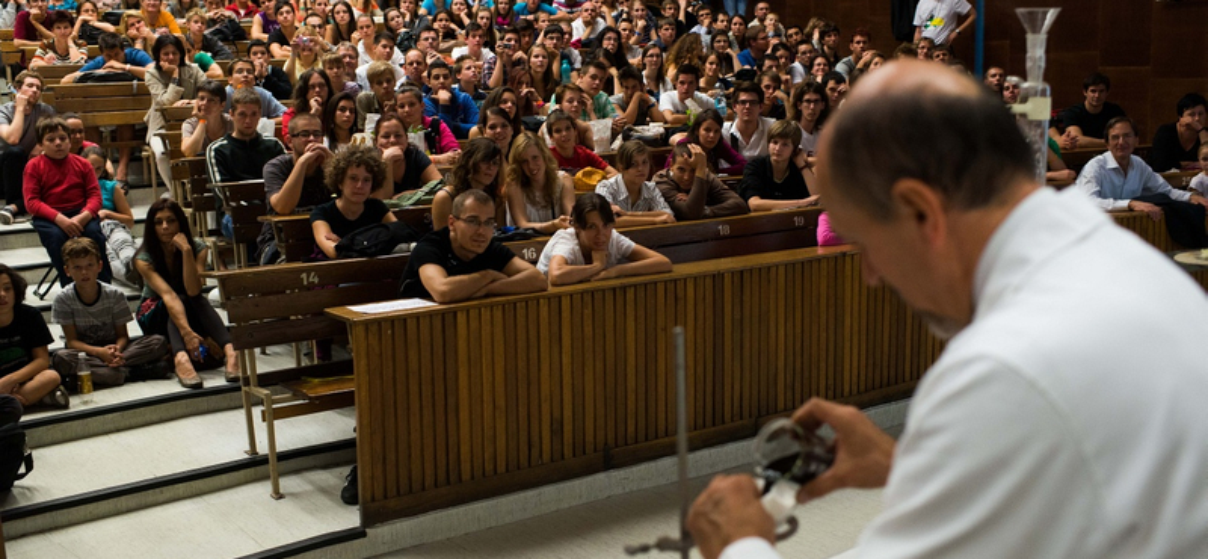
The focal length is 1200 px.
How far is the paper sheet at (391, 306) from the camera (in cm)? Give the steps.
Edge pixels: (352, 311), (430, 301)
Physical size ~ 29.2 cm
Apparent size = sqrt((430 - 352)**2 + (311 - 301)**2) = 79 px
Depth = focal length * physical size / apparent size = 1200 * 29.2 / 79 = 443.5 cm
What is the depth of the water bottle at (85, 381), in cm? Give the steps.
Edge pixels: (80, 352), (87, 403)
Physical size ~ 23.6 cm
Apparent size = sqrt((87 - 80)**2 + (403 - 352)**2) = 51 px
Depth = focal length * physical size / apparent size = 1200 * 23.6 / 51 = 555.3 cm
